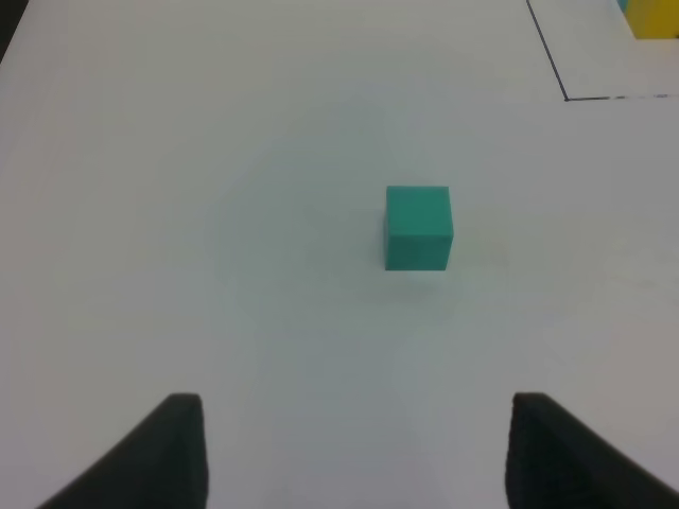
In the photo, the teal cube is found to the right of the gripper.
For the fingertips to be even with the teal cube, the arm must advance 27 cm.
